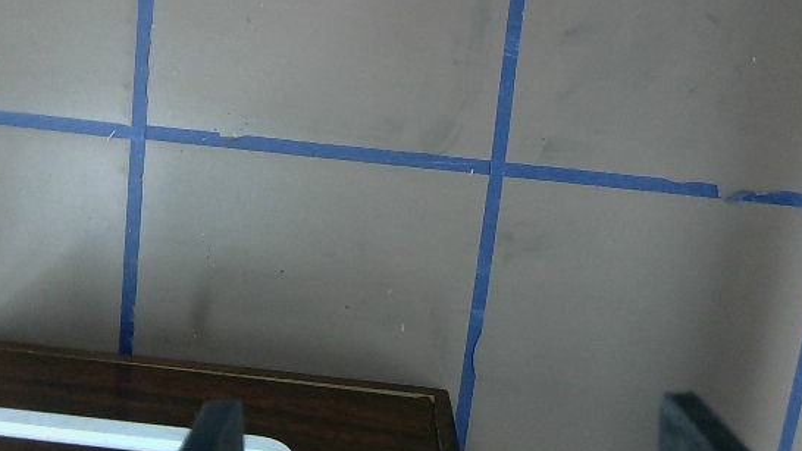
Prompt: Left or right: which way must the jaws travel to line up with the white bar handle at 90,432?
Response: left

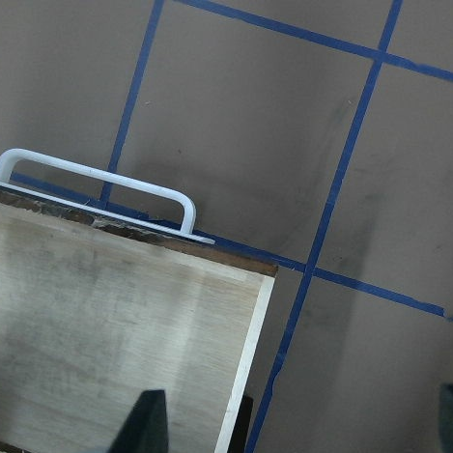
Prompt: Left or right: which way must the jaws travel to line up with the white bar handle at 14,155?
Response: left

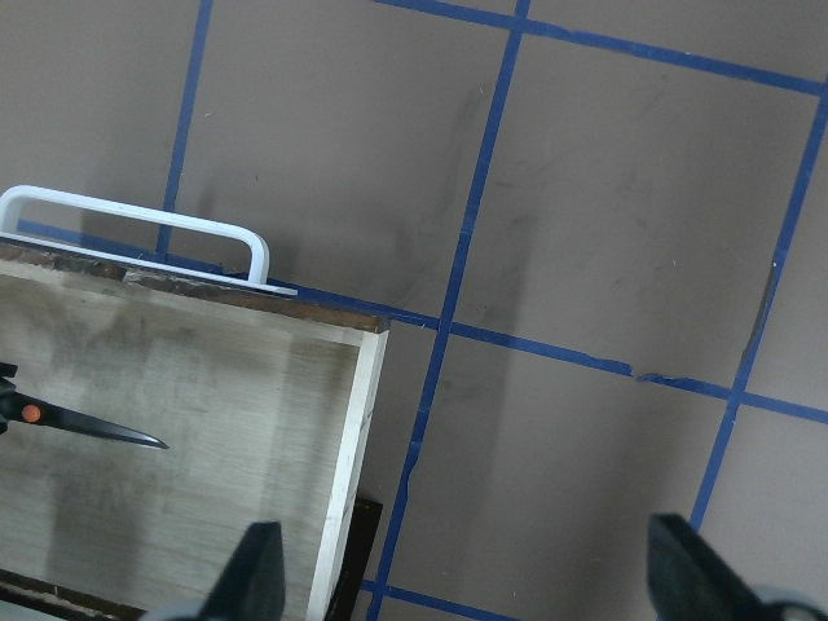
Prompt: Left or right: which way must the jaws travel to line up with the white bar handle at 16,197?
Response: left

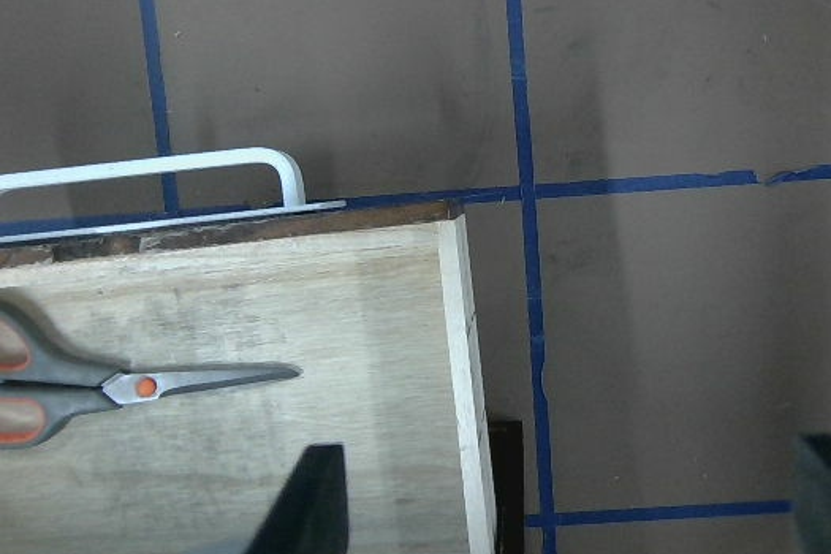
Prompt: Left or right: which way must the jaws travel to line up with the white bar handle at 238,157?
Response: left

